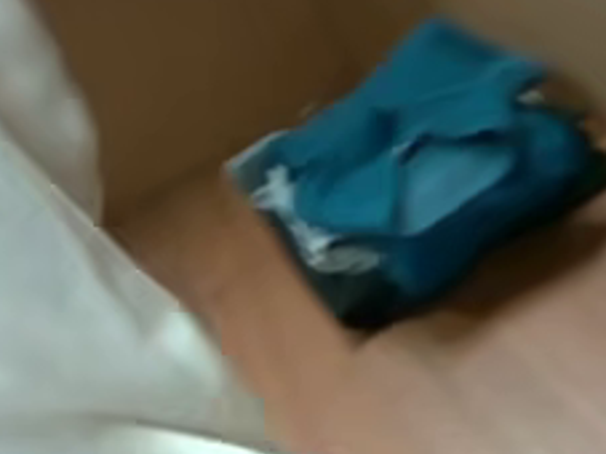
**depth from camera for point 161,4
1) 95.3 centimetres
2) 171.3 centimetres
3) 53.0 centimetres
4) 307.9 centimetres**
1

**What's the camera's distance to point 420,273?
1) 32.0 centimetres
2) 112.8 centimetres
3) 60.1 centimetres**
3

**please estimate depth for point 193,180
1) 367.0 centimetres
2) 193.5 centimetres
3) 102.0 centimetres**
3

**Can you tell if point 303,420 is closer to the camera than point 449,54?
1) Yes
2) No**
1

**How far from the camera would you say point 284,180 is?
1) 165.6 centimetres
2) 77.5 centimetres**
2

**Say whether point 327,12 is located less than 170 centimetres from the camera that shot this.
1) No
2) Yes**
2

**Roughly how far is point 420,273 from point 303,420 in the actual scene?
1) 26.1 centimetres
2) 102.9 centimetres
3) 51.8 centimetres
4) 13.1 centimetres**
4

